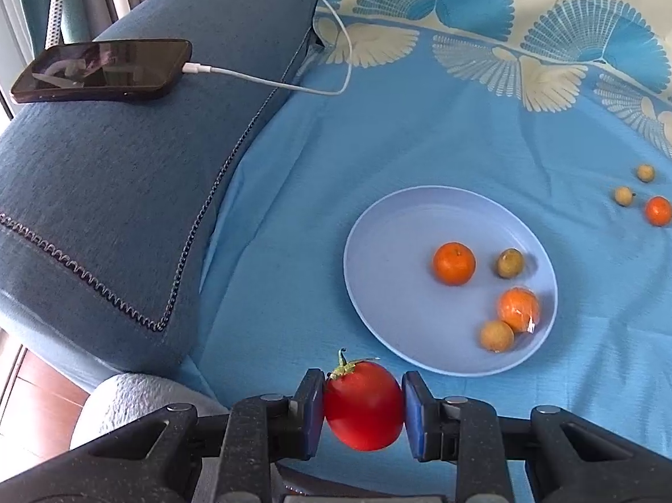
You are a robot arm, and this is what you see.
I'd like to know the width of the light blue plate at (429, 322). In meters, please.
About 0.20m across.
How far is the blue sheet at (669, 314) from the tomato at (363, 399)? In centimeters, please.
Approximately 42cm.
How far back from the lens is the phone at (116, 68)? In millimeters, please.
264mm.
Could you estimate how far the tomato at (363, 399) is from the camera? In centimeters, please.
I'd say 13cm.
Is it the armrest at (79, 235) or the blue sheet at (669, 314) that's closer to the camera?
I'd say the armrest.
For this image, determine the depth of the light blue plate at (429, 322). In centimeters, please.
It's 35cm away.
